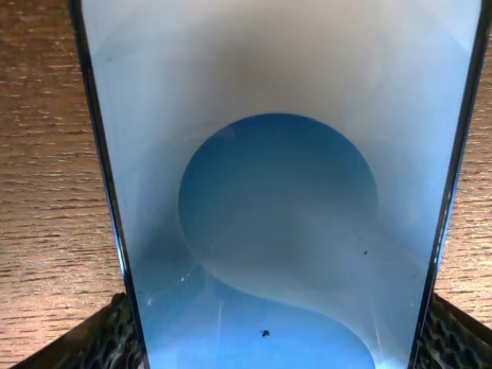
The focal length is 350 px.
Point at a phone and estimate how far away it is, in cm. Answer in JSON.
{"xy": [282, 106], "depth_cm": 6.7}
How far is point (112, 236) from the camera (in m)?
0.091
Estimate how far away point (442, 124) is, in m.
0.069
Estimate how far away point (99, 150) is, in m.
0.081
